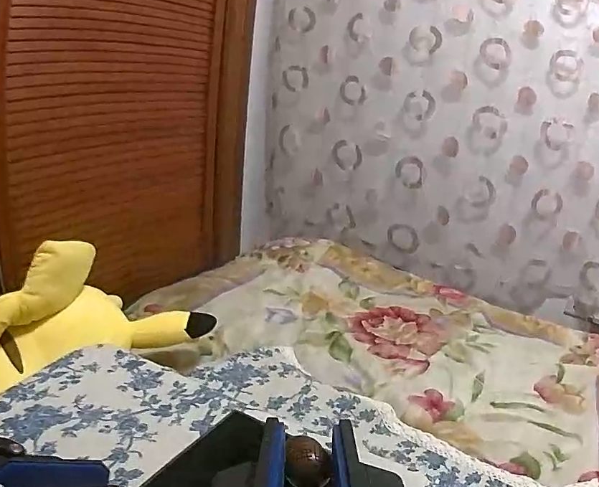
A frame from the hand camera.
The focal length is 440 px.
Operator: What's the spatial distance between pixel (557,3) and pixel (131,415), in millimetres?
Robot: Approx. 2114 millimeters.
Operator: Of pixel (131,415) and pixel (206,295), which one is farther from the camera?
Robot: Pixel (206,295).
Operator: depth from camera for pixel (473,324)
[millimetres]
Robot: Approx. 1162 millimeters.
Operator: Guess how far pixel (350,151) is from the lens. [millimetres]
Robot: Approx. 2122 millimeters.
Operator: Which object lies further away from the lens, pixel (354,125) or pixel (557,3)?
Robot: Pixel (354,125).
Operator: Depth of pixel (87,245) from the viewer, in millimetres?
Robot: Approx. 672 millimeters.
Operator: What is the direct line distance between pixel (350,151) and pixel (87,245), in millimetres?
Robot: Approx. 1628 millimeters.
